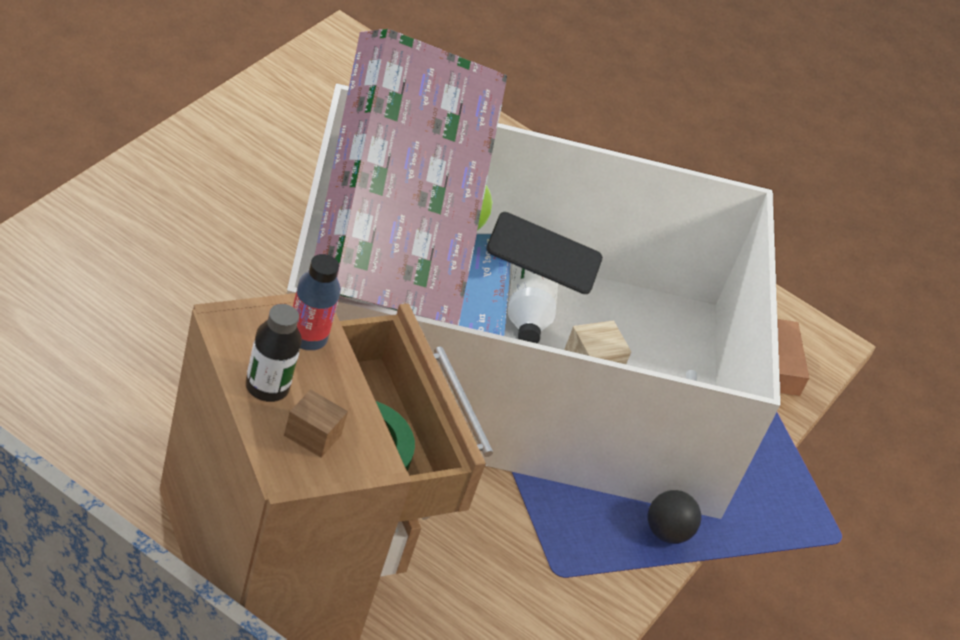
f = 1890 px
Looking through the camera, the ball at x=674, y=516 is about 7.6 ft away.
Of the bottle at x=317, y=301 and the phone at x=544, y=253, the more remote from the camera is the phone.
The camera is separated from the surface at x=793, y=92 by 13.9 ft.
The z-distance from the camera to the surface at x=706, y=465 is 7.7 ft.
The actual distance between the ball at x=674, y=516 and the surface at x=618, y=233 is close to 1.5 ft.
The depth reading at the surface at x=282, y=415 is 6.4 ft.
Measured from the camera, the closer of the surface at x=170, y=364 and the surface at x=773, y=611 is the surface at x=170, y=364.
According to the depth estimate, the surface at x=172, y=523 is 7.2 ft from the camera.
